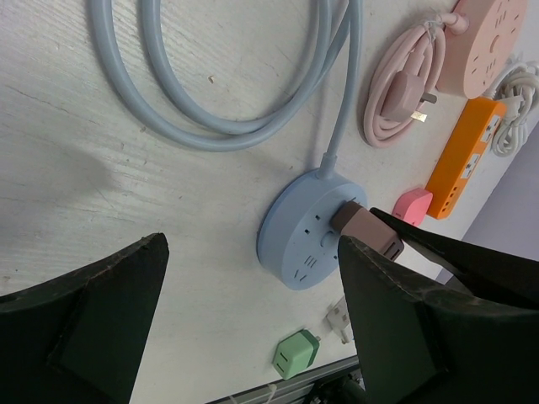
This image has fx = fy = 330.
Input: Would moving the blue round socket block at x=298, y=241 a bit to the left, as the camera sees it, bring it sideways closer to the pink round socket block at x=477, y=54?
[1] no
[2] yes
Output: 1
Input: If the image were wrongly displayed as its mirror image, which way would one look from the blue round socket block at x=298, y=241 to find the pink round socket block at x=477, y=54, left or right?
[1] left
[2] right
Output: 1
Input: If the green plug gets picked up only if it is not farther from the camera than the blue round socket block at x=298, y=241, does the green plug get picked up?
[1] no
[2] yes
Output: 1
Input: If a gradient fades the image to black at its top edge, which of the blue round socket block at x=298, y=241 or the green plug would be dimmed more?
[1] the blue round socket block
[2] the green plug
Output: 1
